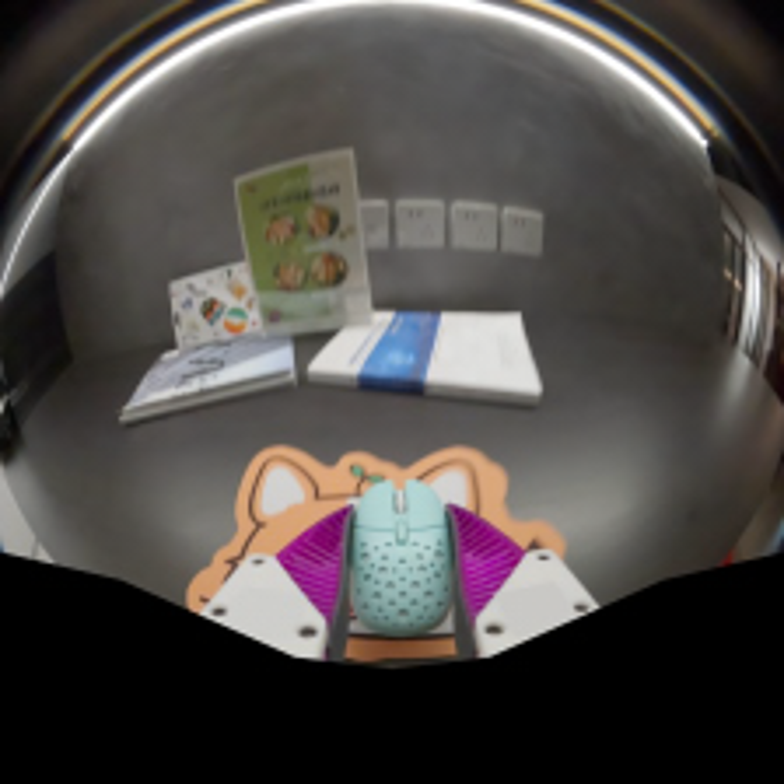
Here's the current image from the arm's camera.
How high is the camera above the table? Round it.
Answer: 21 cm
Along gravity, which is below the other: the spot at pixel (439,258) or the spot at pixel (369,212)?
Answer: The spot at pixel (439,258)
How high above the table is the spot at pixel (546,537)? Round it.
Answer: 0 cm
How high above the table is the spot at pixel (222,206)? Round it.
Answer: 28 cm
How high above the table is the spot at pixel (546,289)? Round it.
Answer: 7 cm
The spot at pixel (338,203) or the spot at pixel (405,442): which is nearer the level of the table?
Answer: The spot at pixel (405,442)
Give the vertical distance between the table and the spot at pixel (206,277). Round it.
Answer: 14 cm
